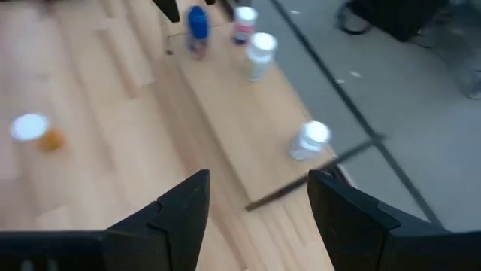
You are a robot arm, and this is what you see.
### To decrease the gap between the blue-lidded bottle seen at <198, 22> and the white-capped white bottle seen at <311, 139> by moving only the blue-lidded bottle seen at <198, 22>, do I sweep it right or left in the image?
right

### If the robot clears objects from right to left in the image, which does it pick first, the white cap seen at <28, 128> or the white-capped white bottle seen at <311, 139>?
the white-capped white bottle

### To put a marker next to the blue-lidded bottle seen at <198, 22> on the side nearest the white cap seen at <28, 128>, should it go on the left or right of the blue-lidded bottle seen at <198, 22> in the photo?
left

